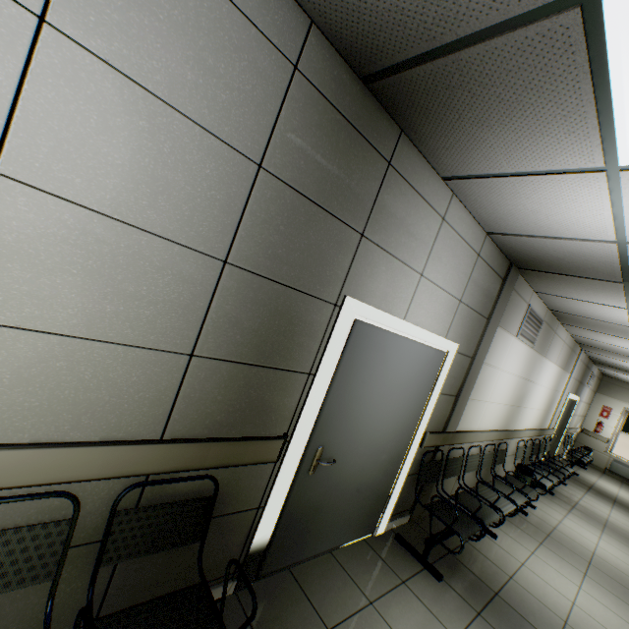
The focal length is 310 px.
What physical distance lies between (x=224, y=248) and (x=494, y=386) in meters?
4.45

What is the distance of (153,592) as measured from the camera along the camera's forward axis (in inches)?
70.4

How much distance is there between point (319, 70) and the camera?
5.14 ft

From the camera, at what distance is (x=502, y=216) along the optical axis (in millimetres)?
2613

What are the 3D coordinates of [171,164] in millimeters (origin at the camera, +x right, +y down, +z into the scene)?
(-581, -609, 1278)

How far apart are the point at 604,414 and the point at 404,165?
14485mm

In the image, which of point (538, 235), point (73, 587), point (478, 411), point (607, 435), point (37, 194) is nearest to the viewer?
point (37, 194)

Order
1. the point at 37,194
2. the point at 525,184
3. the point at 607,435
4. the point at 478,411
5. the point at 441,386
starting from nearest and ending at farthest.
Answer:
1. the point at 37,194
2. the point at 525,184
3. the point at 441,386
4. the point at 478,411
5. the point at 607,435

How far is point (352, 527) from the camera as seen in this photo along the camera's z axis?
2.98m

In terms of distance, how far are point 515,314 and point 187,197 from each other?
4363 millimetres

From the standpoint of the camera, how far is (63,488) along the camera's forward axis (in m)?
1.35

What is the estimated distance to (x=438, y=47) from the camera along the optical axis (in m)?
1.37

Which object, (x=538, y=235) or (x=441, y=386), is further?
(x=441, y=386)

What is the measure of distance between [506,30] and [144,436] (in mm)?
2297

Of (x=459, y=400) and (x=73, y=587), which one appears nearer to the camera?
(x=73, y=587)

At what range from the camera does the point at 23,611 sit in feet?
4.54

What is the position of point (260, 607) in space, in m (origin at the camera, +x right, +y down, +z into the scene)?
(-0.37, 2.00, 2.14)

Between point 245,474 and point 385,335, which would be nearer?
point 245,474

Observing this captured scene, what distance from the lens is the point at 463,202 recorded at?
263cm

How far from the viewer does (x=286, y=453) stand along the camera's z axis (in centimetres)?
212

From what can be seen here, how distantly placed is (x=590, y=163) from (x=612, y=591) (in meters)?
5.36

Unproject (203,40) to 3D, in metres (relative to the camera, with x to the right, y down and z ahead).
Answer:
(-0.43, -1.07, 1.23)

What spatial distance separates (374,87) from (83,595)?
299 cm
